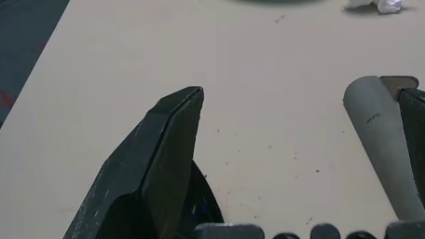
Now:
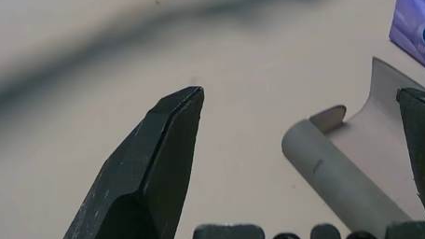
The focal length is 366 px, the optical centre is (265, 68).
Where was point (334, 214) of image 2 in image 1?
[371, 167]
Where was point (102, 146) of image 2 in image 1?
[187, 37]
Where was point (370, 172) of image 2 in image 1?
hidden
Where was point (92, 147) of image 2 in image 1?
[178, 36]
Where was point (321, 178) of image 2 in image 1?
[372, 129]
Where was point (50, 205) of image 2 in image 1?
[132, 65]
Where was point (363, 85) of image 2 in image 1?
out of view
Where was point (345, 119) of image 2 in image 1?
hidden
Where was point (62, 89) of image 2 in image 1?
out of view
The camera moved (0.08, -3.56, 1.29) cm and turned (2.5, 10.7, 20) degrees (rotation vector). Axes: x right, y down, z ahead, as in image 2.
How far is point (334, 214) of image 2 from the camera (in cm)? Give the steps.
Same point in image 1: (371, 167)
Lens distortion: small
With the camera's turn undone = (371, 167) rotated by (-2.5, -10.7, -20) degrees = (331, 150)
Shift in y = 150 − 214 = -64 px
Pixels from centre = 150 − 68 = 82 px
Depth = (focal length × move down − pixels from centre × move ahead) ÷ shift = (366 × (-3.56) − 82 × 1.29) ÷ (-64) = (-1302.96 − 105.78) ÷ (-64) = -1408.74 ÷ (-64) = 22.0 cm
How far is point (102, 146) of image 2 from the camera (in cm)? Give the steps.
Same point in image 1: (187, 37)
Lens distortion: small
With the camera's turn undone = (187, 37) rotated by (-2.5, -10.7, -20) degrees = (110, 94)
Shift in y = 94 − 146 = -52 px
Pixels from centre = 94 − 68 = 26 px
Depth = (focal length × move down − pixels from centre × move ahead) ÷ shift = (366 × (-3.56) − 26 × 1.29) ÷ (-52) = (-1302.96 − 33.54) ÷ (-52) = -1336.5 ÷ (-52) = 25.7 cm
